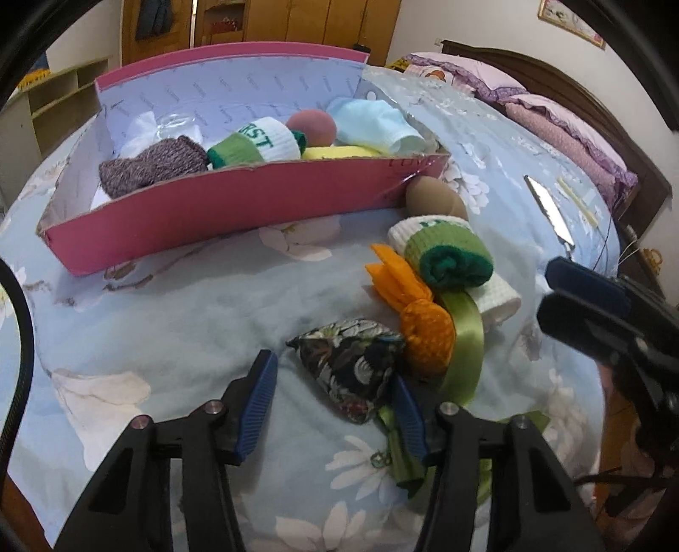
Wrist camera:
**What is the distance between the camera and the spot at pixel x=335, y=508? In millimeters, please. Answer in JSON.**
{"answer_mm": 84}

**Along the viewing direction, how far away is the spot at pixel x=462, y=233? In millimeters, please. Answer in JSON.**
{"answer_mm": 125}

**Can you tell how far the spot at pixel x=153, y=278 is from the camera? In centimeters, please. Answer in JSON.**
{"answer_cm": 12.0}

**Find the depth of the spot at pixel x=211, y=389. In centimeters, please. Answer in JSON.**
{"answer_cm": 10.3}

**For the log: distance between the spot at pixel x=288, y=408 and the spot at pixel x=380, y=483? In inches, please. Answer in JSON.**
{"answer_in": 2.2}

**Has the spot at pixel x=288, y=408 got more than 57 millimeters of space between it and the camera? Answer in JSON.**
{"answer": true}

